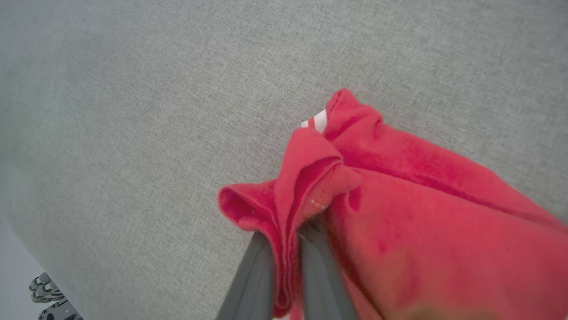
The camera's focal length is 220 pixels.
dist point <119, 147> to point <464, 218>, in cm? 24
Point <467, 127> is how far from point <438, 161>, in cm? 4
What's the depth to point <119, 147>, in cm? 17
Which lies at the greater depth: point <171, 220> or point <502, 196>? point <171, 220>
